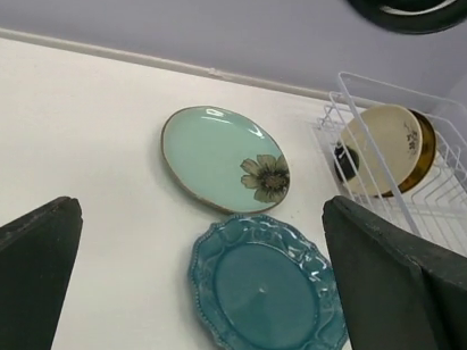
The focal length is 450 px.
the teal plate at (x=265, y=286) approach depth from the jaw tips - 12.9 centimeters
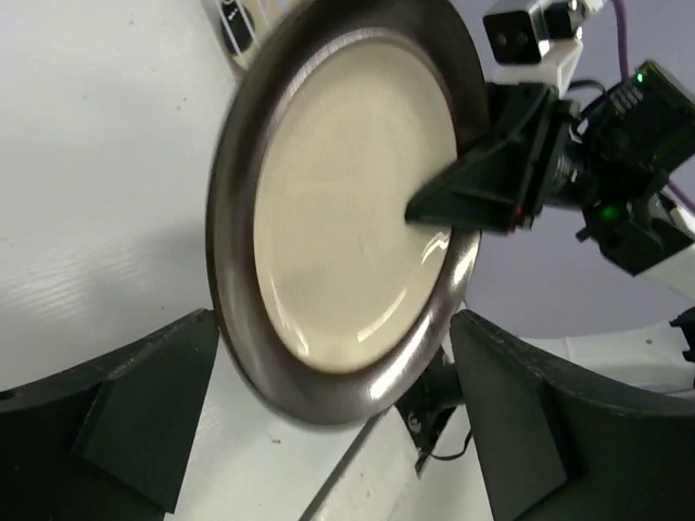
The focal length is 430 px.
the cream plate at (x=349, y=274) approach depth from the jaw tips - 6.2 centimeters
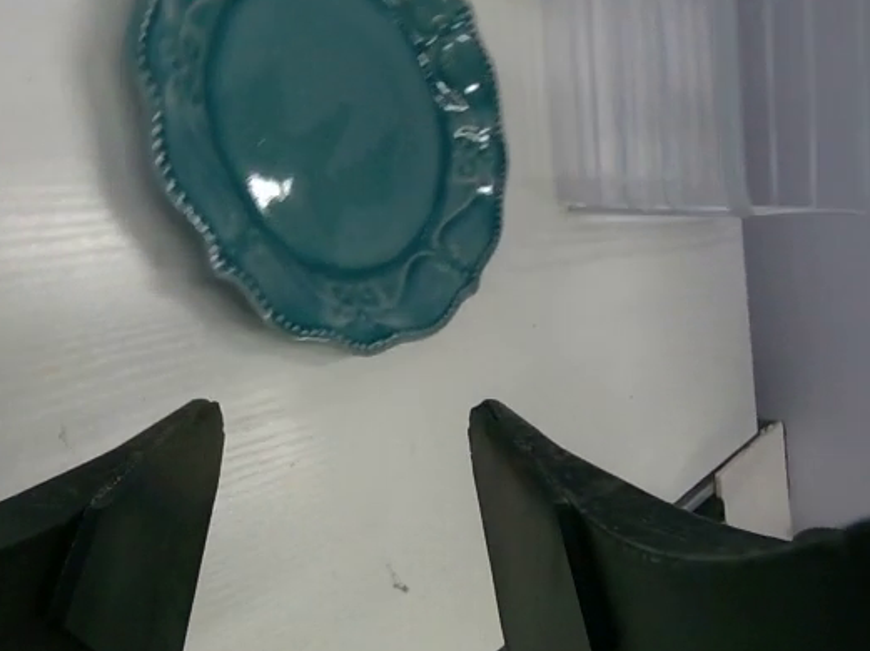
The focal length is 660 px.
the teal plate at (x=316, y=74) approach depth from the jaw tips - 18.5 centimeters
